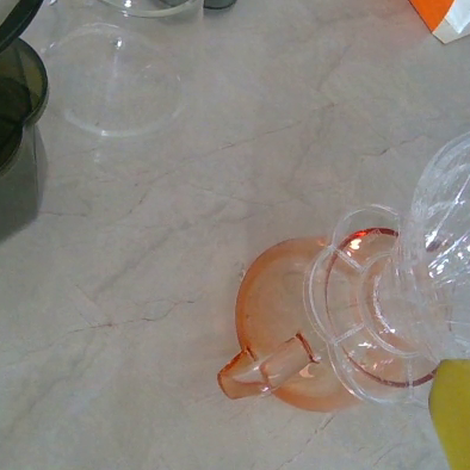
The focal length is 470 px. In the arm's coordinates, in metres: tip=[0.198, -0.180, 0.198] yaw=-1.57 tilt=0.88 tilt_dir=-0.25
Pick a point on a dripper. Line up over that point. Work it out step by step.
Dripper: at (351, 315)
Where the gripper would land: (98, 397)
Gap right in the picture ≈ 0.098 m
Gap up in the picture ≈ 0.032 m
Picture right, in the arm's axes = (cos(yaw), sin(yaw)) = (cos(-1.57), sin(-1.57)) = (0.001, -1.000)
Picture up, in the arm's axes = (-sin(yaw), cos(yaw)) = (1.000, 0.001)
Move = gap right * picture right + gap up * picture up = 0.098 * (0.001, -1.000) + 0.032 * (1.000, 0.001) = (0.032, -0.098) m
Target = tip + move = (0.198, -0.180) + (0.032, -0.098) = (0.230, -0.278) m
Distance to move = sqrt(0.032^2 + (-0.098)^2) = 0.103 m
Lined up before the move (within 0.02 m)? 0.103 >= 0.02, so no
